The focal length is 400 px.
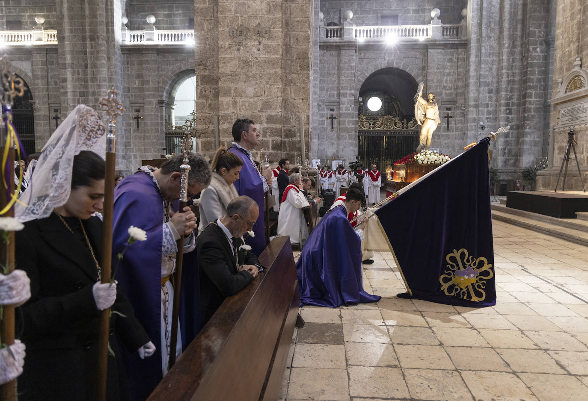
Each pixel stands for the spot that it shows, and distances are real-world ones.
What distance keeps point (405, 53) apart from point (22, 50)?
1754cm

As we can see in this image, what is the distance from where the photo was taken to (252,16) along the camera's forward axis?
753cm

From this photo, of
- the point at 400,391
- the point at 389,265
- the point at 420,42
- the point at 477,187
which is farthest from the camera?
the point at 420,42

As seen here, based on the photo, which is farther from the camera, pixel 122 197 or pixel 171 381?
pixel 122 197

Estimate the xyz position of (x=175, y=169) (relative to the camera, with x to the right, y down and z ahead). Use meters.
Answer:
(-0.64, -0.17, 2.15)

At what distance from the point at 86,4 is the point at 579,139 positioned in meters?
18.3

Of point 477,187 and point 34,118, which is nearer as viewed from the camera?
point 477,187

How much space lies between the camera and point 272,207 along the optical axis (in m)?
7.61

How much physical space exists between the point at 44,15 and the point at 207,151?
18.4 meters

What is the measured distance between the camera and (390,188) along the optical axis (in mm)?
14414

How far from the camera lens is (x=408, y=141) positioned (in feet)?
66.2

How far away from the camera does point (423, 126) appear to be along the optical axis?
43.1ft

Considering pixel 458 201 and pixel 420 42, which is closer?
pixel 458 201

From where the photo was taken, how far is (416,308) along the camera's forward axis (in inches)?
174

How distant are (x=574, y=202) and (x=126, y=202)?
10.0 meters

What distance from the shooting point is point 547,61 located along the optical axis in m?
15.8

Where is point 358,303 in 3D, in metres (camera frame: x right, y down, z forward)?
(0.74, 1.18, 4.55)

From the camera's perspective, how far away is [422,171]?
11125 millimetres

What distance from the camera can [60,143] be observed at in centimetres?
126

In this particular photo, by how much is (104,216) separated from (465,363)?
9.99 feet

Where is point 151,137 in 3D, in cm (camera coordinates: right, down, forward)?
(-657, -292, 1834)

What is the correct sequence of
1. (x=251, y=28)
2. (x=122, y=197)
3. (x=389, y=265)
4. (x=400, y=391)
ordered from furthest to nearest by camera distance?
(x=251, y=28)
(x=389, y=265)
(x=400, y=391)
(x=122, y=197)

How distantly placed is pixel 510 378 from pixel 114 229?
2925mm
